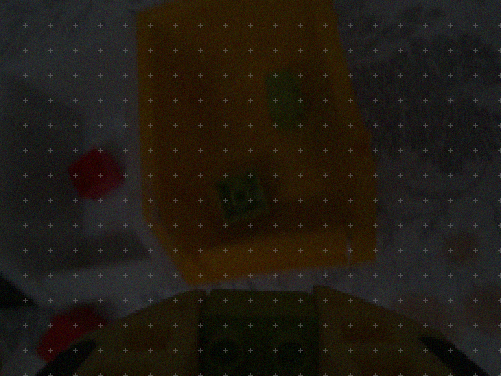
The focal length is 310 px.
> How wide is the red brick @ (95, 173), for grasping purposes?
3.8 centimeters.
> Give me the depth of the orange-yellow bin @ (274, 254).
18.5 centimeters.
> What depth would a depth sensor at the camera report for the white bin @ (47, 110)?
25.2 centimeters.
